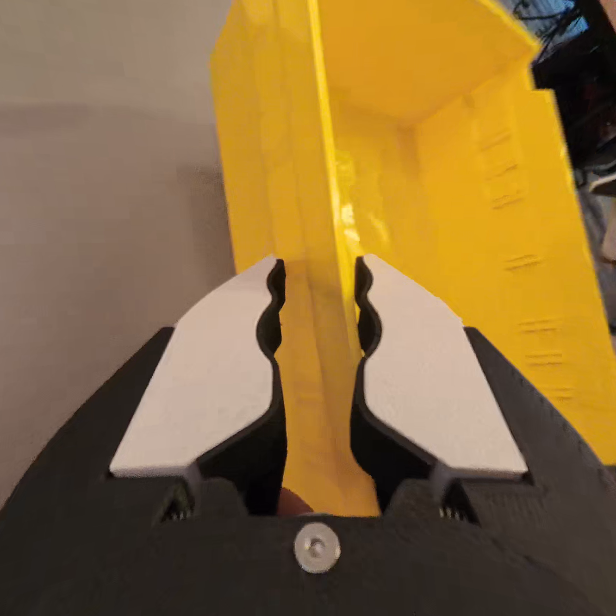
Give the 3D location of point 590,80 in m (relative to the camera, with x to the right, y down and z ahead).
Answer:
(1.207, -0.976, 1.502)

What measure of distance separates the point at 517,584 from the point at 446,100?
1.002ft

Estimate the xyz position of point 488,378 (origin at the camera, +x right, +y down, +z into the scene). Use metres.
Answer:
(0.038, 0.015, 0.078)

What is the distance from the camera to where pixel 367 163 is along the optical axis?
0.251m

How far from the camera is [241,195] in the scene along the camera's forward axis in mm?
170

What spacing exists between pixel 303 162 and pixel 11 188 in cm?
14.0

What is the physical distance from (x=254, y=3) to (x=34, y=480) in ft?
0.574

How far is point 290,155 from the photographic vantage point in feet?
0.437

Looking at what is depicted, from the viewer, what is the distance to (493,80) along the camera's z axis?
0.841 ft

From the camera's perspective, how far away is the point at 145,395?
7.7 cm

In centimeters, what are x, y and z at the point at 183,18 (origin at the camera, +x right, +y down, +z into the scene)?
(-8.6, -20.0, 24.9)

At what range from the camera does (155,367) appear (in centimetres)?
8.3

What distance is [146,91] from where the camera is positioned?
220mm

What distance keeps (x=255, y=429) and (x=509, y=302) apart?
245 millimetres

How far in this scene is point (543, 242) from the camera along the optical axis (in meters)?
0.244

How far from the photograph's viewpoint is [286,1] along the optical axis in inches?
5.05
